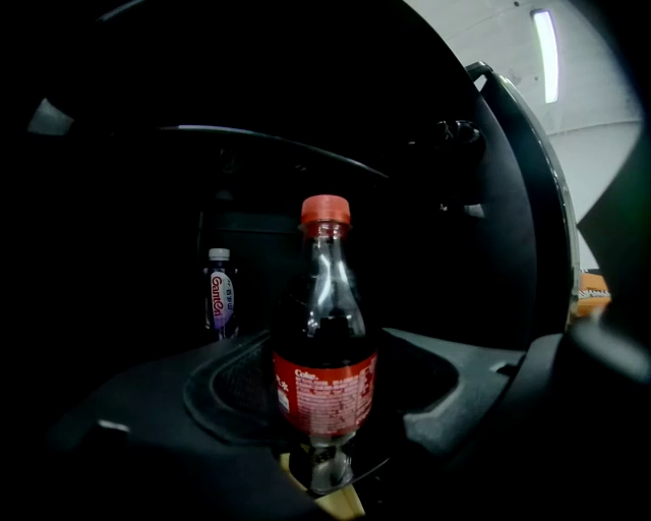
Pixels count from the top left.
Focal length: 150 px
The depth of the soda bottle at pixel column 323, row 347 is 6.3 centimeters.
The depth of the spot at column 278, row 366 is 7.0 centimeters.
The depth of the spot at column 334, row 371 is 6.1 centimeters.
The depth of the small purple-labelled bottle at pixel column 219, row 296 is 18.9 centimeters.
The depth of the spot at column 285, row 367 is 6.6 centimeters.
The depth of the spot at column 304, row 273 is 8.0 centimeters.
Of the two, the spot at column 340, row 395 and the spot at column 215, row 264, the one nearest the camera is the spot at column 340, row 395.
